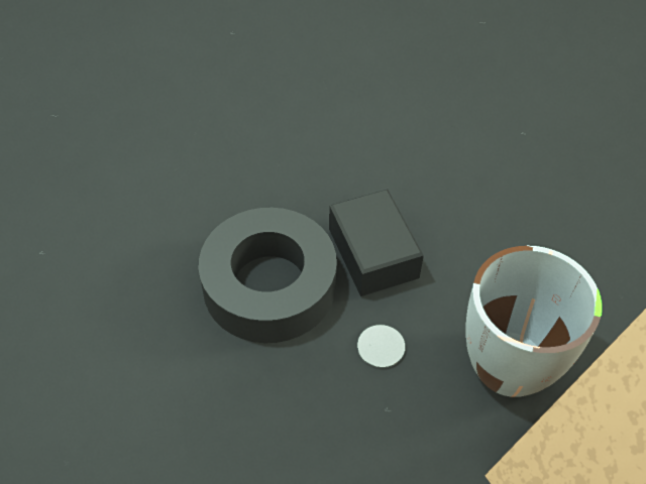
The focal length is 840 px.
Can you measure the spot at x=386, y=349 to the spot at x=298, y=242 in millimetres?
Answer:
60
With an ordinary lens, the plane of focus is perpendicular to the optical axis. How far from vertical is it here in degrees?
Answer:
54
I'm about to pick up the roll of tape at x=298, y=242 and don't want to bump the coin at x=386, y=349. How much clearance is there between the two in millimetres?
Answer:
18
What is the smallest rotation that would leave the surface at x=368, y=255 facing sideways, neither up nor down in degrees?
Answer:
90
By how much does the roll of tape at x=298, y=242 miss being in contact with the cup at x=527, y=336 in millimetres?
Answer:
59
